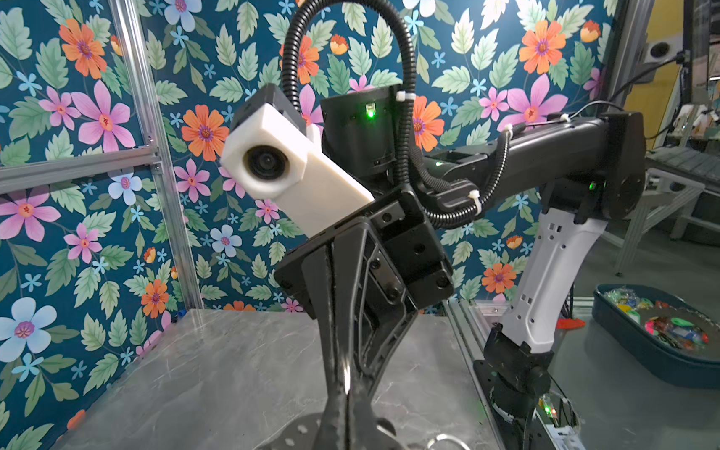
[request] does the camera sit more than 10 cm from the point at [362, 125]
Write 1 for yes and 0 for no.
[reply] 1
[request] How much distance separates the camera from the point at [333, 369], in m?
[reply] 0.110 m
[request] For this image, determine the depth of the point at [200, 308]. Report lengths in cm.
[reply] 81.8 cm
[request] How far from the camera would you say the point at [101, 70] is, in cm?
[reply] 56.0 cm
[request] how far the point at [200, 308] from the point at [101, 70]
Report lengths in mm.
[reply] 588 mm
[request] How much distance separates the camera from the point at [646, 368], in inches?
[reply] 22.6 in
